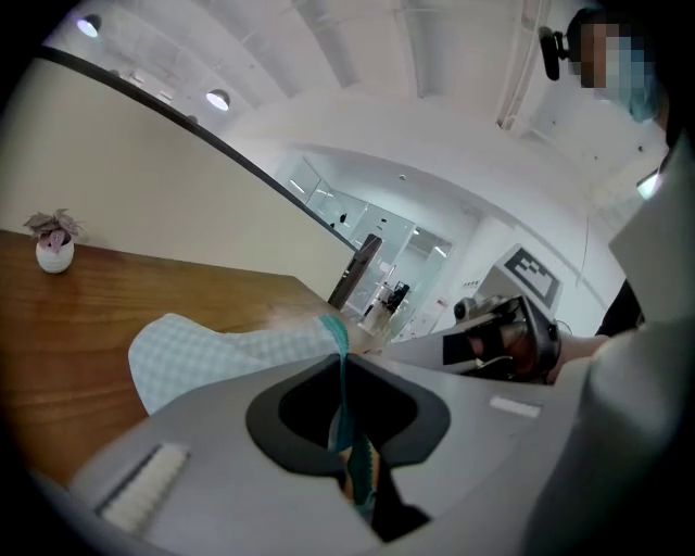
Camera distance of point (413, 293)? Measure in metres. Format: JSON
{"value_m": 3.68}
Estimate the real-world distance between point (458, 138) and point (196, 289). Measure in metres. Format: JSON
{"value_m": 2.69}
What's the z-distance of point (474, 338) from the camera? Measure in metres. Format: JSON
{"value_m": 0.09}
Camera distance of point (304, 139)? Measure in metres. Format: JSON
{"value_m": 2.24}
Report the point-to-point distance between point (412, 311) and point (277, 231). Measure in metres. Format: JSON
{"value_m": 3.58}
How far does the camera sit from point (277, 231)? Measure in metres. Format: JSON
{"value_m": 0.50}
